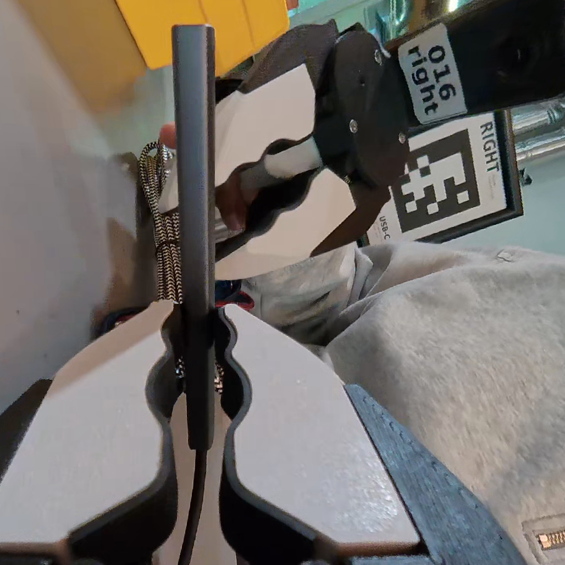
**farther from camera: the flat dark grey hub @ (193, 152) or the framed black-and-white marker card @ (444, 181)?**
the framed black-and-white marker card

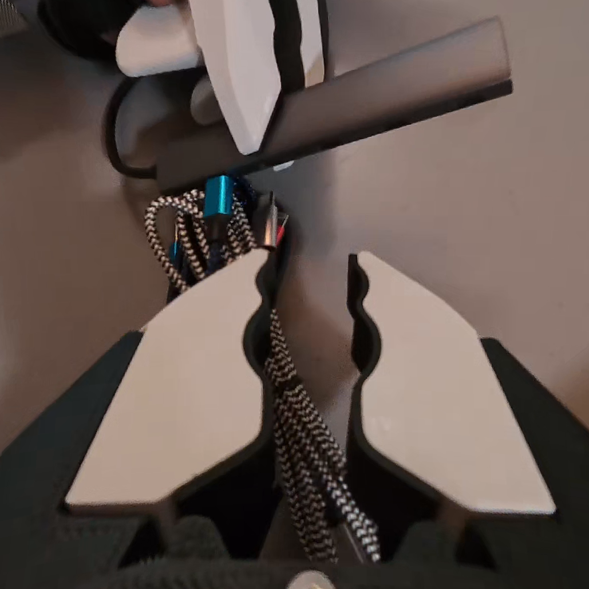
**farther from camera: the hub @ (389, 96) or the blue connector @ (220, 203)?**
the blue connector

